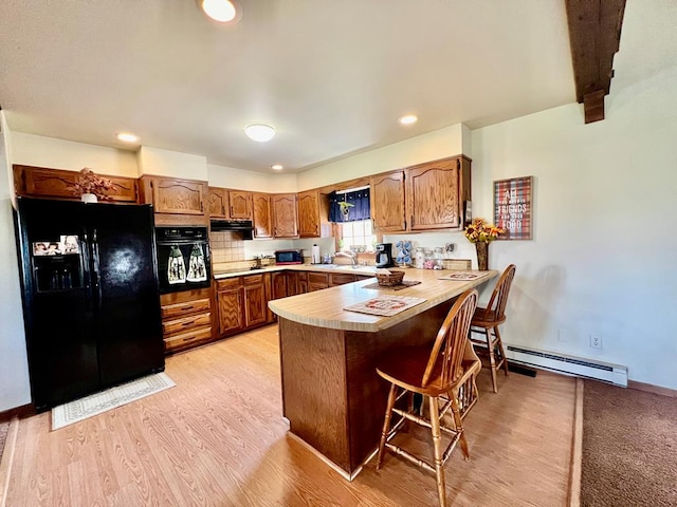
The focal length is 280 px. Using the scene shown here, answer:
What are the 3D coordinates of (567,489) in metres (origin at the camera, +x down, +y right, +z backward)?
(1.22, 1.18, -1.45)

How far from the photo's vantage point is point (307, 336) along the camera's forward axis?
1.69 metres

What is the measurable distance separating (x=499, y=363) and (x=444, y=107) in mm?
2425

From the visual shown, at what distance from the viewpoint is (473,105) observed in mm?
2477

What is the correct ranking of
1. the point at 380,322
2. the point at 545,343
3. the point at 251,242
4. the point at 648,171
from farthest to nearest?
1. the point at 251,242
2. the point at 545,343
3. the point at 648,171
4. the point at 380,322

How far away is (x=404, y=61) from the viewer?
183cm

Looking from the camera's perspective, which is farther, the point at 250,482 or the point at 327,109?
the point at 327,109

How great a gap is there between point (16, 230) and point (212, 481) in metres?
2.54

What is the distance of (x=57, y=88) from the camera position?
78.4 inches

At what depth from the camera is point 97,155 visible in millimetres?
3158

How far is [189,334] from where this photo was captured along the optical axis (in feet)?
11.4

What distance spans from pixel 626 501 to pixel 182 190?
445 cm

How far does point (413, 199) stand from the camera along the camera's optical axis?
3291mm

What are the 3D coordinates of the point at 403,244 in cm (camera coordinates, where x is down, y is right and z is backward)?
(-11, 83, -359)

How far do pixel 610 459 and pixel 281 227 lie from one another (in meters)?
4.30

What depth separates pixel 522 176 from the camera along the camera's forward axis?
2797 millimetres

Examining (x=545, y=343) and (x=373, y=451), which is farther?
(x=545, y=343)

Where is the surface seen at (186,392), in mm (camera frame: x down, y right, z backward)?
(1258, -1373, -2547)

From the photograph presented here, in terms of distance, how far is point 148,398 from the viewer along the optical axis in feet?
8.06

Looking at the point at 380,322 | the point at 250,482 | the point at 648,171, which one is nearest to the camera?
the point at 380,322

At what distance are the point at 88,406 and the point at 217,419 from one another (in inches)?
48.1

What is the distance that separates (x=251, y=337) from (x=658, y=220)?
4343 mm
